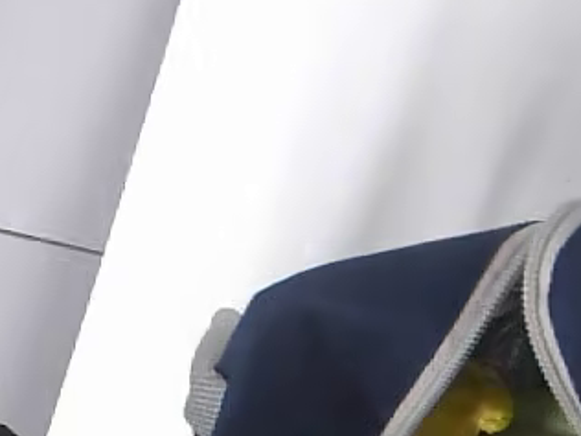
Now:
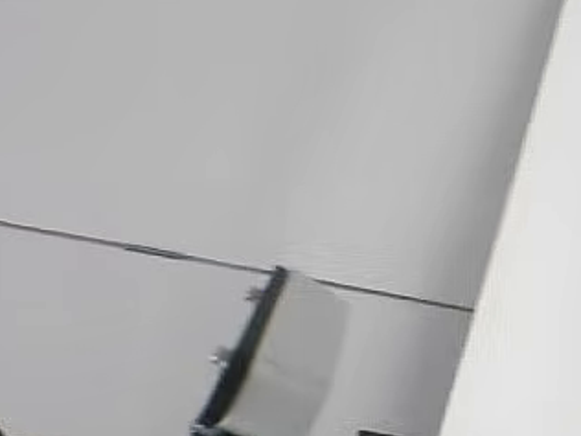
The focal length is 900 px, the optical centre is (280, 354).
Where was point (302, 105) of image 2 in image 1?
out of view
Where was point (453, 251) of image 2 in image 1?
[83, 192]
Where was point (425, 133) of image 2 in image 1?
[52, 67]
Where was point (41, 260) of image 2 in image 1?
out of view
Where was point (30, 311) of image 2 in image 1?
out of view
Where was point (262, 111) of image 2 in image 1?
out of view
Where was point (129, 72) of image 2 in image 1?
out of view
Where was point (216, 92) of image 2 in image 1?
out of view
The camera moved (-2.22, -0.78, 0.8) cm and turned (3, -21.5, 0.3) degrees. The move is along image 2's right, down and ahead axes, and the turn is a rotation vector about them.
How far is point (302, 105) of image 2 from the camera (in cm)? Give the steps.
Match in image 1: out of view, so can't triangulate
Depth ≈ 70.2 cm
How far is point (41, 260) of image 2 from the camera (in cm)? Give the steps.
Match in image 1: out of view, so can't triangulate
Depth ≈ 71.7 cm
